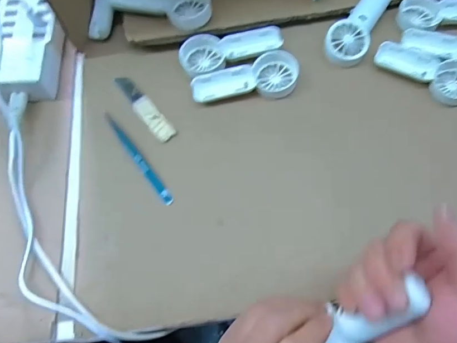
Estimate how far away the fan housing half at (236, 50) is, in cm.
39.0
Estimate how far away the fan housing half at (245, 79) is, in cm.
37.5
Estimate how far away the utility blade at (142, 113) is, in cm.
37.7
